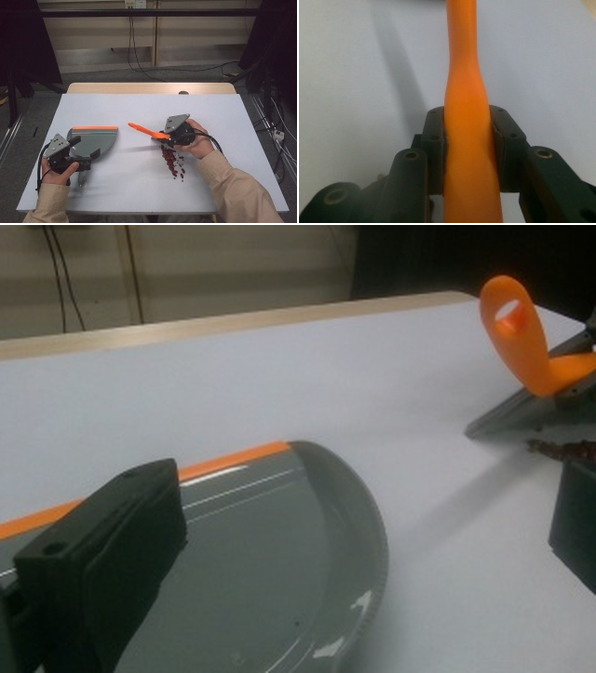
distance from camera to the small brush @ column 553, row 397:
0.26 metres.
foreground pick, pixel column 451, row 405 vs pixel column 386, row 444:
Pixel column 386, row 444.
pixel column 427, row 368 camera distance:
0.39 metres.
viewer distance to pixel column 155, row 311:
1.45 metres.
farther one between pixel column 448, row 368 and pixel column 517, row 295:
Pixel column 448, row 368.
pixel column 88, row 362 observed depth:
0.34 metres.
